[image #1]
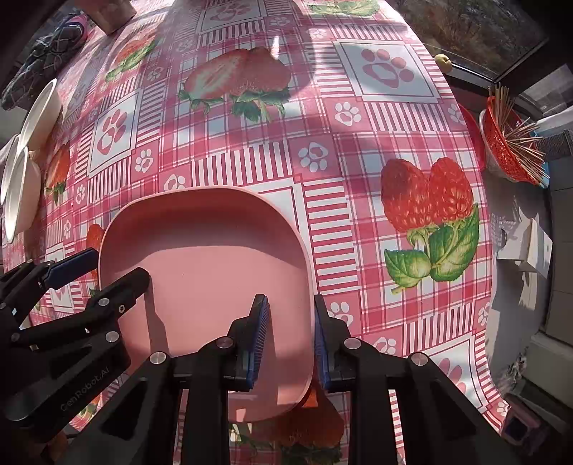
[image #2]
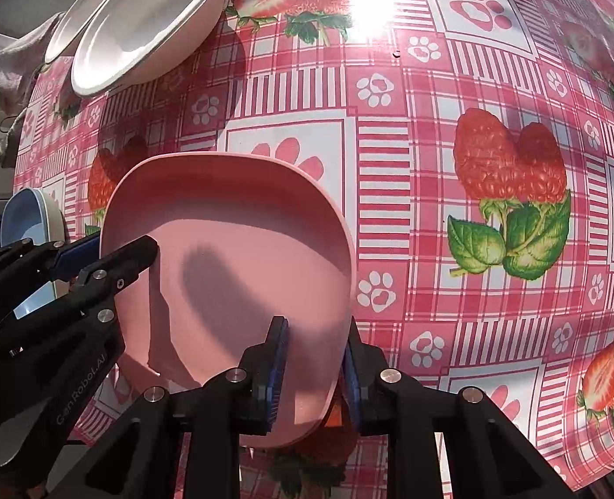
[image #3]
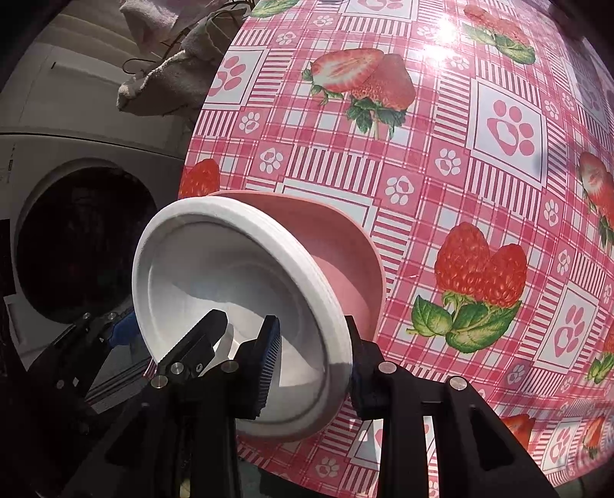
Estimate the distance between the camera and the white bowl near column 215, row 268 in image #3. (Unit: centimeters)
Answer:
13.4 cm
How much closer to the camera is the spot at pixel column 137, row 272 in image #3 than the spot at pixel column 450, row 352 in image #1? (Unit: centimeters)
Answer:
2.9 cm
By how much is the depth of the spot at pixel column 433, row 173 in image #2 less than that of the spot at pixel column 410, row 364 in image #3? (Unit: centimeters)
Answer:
2.9 cm
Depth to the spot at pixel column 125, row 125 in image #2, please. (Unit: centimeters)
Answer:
16.6 cm
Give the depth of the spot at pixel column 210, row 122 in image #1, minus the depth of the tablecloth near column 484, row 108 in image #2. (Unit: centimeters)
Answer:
4.0 cm
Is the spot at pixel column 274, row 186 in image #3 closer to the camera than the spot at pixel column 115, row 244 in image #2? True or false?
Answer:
false
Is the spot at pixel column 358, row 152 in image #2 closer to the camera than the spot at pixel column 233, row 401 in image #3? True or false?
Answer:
false
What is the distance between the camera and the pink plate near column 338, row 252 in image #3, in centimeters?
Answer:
15.3 cm
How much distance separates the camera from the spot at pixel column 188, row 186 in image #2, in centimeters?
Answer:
14.1 cm
